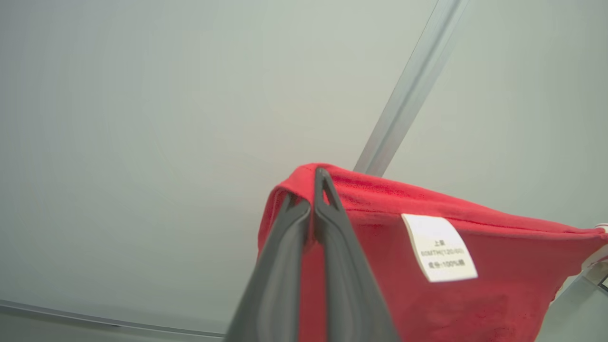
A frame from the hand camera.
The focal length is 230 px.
### What's the range from the camera to the spot at (460, 150)?
A: 50.5 cm
B: 36.0 cm
C: 18.3 cm
D: 25.7 cm
A: 50.5 cm

### What's the range from the camera to the spot at (197, 187)?
A: 30.0 cm
B: 87.9 cm
C: 42.9 cm
D: 61.4 cm
C: 42.9 cm

### Please tell me the depth of the spot at (193, 322) as seen from the camera.
A: 29.4 cm
B: 16.1 cm
C: 53.6 cm
C: 53.6 cm

### Is the spot at (241, 16) more remote from the camera than the spot at (539, 118)?
A: No
B: Yes
A: No

### Does the spot at (171, 296) fall at a range of less than 20 cm from the camera?
A: Yes
B: No
B: No

### What depth does the camera see the spot at (327, 32) at?
A: 37.0 cm
B: 59.2 cm
A: 37.0 cm

### Length of the straight line joining the spot at (171, 296) and the spot at (539, 118)?
A: 198.3 cm
B: 92.9 cm
B: 92.9 cm

